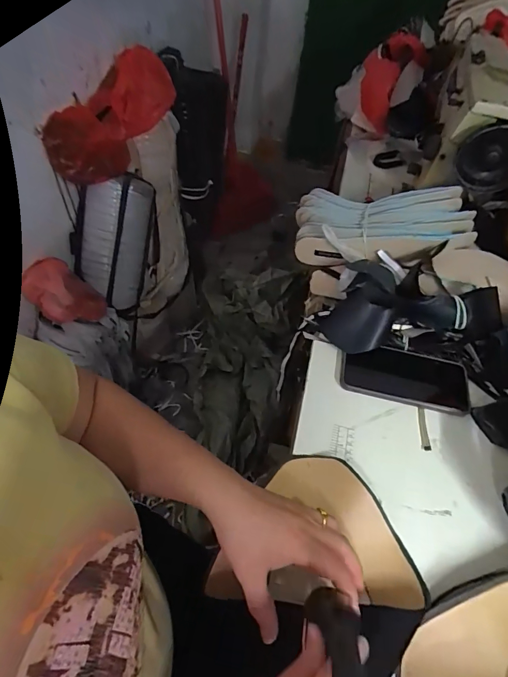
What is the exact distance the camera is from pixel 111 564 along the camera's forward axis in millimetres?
237

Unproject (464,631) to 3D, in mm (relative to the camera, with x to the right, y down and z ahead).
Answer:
(175, 243, 334)

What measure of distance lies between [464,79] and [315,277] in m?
0.41

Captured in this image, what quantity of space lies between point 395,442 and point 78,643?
35.7cm

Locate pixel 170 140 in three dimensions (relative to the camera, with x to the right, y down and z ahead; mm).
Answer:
(-212, -501, 1018)

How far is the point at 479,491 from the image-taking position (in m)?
0.43

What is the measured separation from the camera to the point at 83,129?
2.866 ft

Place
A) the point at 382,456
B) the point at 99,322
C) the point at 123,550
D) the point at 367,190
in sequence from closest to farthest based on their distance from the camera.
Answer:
the point at 123,550 → the point at 382,456 → the point at 367,190 → the point at 99,322

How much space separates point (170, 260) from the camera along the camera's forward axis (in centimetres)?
126.1

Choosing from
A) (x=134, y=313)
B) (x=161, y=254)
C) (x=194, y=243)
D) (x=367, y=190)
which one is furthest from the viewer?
(x=194, y=243)

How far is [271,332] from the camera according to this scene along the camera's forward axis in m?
1.21

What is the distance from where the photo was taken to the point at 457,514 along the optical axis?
0.42 m

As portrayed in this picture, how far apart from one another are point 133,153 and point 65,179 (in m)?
0.18

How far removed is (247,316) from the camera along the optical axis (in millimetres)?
1276

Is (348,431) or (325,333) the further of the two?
(325,333)

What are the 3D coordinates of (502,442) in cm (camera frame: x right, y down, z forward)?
(28.6, 11.9, 46.3)

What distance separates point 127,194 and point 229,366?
1.882 feet

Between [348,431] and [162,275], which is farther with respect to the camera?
[162,275]

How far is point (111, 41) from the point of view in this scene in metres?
1.02

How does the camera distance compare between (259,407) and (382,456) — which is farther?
(259,407)

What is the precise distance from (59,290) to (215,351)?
526mm

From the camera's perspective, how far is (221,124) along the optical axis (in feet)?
4.42

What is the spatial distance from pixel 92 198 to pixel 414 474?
0.90 metres
